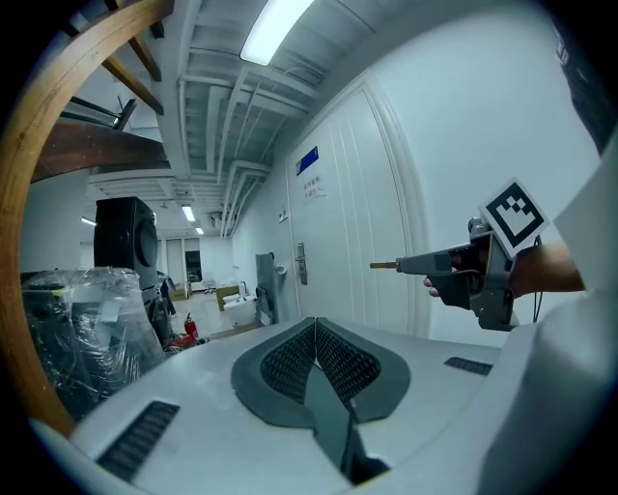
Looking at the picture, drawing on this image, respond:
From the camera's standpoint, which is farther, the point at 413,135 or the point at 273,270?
the point at 273,270

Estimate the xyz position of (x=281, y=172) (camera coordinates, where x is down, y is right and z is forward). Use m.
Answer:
(-0.821, -0.341, 1.486)

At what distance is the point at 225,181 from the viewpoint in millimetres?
2036

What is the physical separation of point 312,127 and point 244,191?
72.14 inches

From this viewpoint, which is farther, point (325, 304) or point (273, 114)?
point (273, 114)

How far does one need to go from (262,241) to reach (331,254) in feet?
4.910

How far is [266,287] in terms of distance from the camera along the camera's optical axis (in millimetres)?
1550

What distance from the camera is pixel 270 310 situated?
4.463 ft

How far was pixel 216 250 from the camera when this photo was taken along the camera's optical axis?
159.11 inches

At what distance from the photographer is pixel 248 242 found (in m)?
2.831

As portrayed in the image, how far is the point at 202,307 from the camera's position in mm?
3435

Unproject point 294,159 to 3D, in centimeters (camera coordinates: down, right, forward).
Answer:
(-78.9, -15.7, 118.7)

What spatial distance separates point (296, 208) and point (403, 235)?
87.0cm

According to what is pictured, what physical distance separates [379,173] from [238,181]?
2054 millimetres

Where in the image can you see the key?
[383, 264]

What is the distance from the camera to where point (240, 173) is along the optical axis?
177.5 cm

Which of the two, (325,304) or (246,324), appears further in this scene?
(246,324)

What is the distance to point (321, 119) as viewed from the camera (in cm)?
89.7
